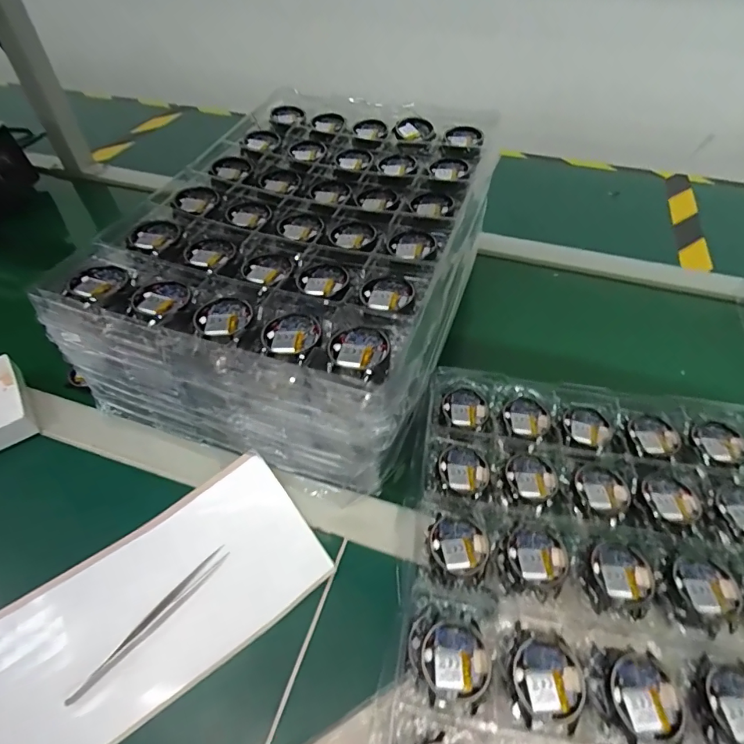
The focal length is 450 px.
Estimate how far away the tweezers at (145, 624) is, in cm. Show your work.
Opposite edges: (223, 549), (67, 706)
Physical size across the view: about 16.2 cm
Apparent size = sqrt((223 - 67)^2 + (706 - 549)^2) = 221 px
Distance from the camera = focal length * physical size / apparent size = 450 * 16.2 / 221 = 33.0 cm
